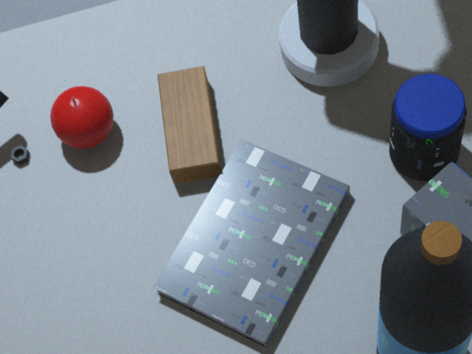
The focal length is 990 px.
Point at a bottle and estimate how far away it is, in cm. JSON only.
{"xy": [426, 293], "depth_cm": 78.5}
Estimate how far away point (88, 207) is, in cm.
114.7
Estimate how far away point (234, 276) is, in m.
1.069
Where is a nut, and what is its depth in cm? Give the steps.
Pixel: (18, 151)
Opposite edges: (12, 159), (28, 151)
Apparent size = sqrt((28 - 12)^2 + (159 - 151)^2) = 18 px
Real size: about 2.1 cm
Depth = focal length * real size / apparent size = 990 * 2.1 / 18 = 115.5 cm
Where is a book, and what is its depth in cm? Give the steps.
Pixel: (253, 242)
Opposite edges: (209, 318), (293, 161)
Apparent size = sqrt((293 - 209)^2 + (318 - 161)^2) = 178 px
Real size: about 20.4 cm
Depth = focal length * real size / apparent size = 990 * 20.4 / 178 = 113.5 cm
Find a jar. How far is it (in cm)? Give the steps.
Pixel: (426, 126)
Opposite edges: (391, 120), (463, 134)
Apparent size = sqrt((463 - 391)^2 + (134 - 120)^2) = 73 px
Real size: about 7.6 cm
Depth = focal length * real size / apparent size = 990 * 7.6 / 73 = 103.1 cm
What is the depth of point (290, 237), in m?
1.082
